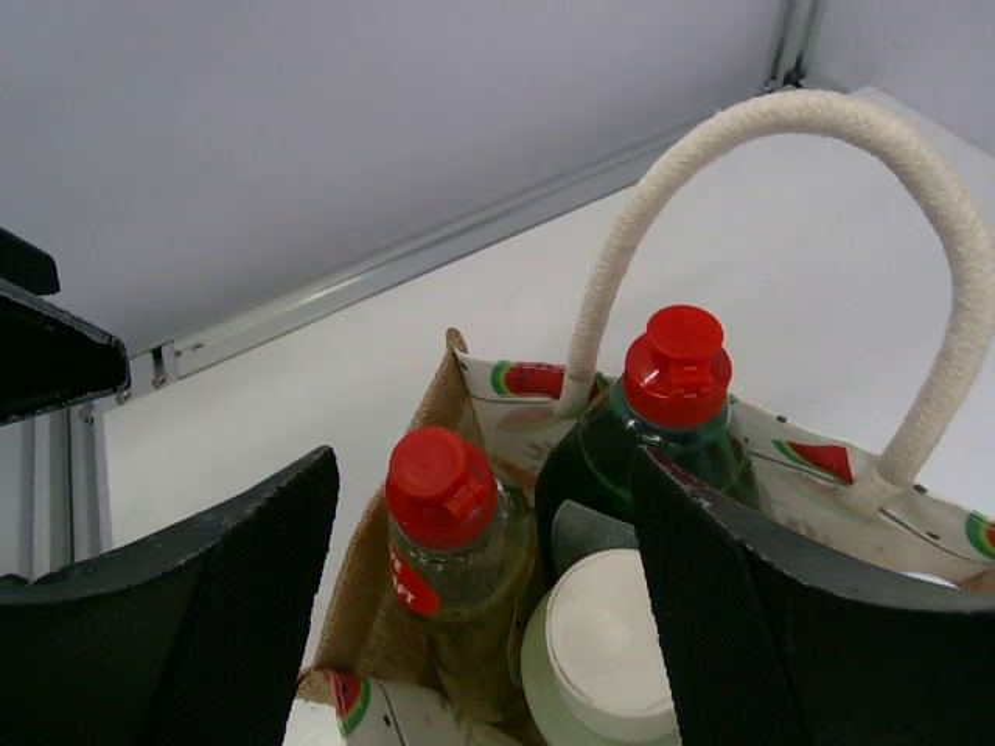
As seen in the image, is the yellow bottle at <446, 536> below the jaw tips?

yep

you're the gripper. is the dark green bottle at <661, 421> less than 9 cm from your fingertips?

yep

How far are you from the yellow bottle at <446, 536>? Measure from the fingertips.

2.7 cm

